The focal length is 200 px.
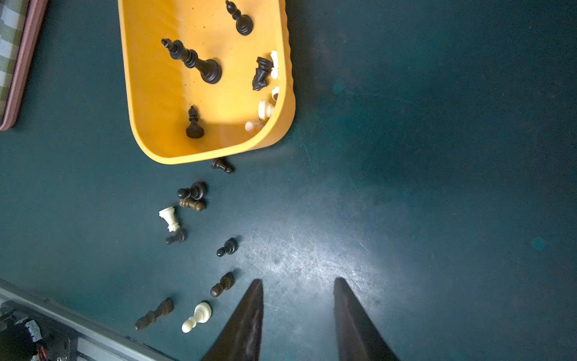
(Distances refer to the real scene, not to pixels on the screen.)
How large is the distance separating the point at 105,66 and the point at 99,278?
31.0 centimetres

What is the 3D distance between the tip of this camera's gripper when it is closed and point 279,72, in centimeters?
14.0

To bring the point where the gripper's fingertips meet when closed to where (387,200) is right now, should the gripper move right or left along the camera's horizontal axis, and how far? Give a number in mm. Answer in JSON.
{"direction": "right", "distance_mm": 95}

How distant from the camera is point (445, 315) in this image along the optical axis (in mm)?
186

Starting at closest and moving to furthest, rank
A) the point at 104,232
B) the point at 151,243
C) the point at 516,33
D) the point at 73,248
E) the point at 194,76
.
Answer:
the point at 516,33, the point at 194,76, the point at 151,243, the point at 104,232, the point at 73,248

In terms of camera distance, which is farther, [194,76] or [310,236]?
[194,76]

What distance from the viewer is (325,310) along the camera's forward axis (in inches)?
8.54

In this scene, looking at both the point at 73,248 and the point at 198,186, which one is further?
the point at 73,248

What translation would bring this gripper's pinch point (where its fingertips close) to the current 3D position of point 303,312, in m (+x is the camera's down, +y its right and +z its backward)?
(0.088, 0.013, -0.129)

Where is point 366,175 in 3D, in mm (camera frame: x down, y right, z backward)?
(-2, 77, -205)

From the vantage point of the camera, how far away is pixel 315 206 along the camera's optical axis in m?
0.22

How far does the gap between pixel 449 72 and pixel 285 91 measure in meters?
0.15

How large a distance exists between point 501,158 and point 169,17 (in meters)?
0.38

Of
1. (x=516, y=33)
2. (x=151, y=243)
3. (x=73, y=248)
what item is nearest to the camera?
(x=516, y=33)

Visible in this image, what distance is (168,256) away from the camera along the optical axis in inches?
10.99

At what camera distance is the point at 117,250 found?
1.008 ft

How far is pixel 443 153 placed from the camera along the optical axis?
18.6 cm

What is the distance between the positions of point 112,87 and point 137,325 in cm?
31.2

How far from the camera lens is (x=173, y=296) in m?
0.28

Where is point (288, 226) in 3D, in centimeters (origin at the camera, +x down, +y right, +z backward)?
(5.1, -0.3, -22.9)

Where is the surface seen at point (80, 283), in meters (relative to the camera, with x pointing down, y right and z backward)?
(0.161, -0.346, -0.332)

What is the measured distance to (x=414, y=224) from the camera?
7.59 inches

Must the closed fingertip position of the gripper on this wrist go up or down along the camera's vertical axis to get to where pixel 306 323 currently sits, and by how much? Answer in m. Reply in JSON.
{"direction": "down", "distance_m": 0.100}

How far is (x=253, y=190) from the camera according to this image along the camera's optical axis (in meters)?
0.24

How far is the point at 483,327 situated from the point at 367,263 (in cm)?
10.4

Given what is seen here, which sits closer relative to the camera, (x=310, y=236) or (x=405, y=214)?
(x=405, y=214)

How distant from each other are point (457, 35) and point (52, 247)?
0.64 meters
